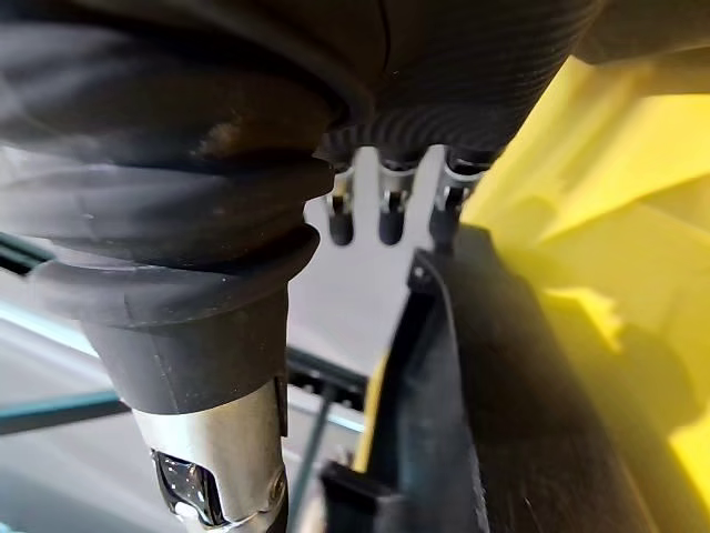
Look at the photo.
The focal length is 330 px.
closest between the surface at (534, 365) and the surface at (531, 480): the surface at (531, 480)
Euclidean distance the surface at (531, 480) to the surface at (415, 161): 112 mm
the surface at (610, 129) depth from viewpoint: 178 mm
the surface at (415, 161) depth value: 130 mm
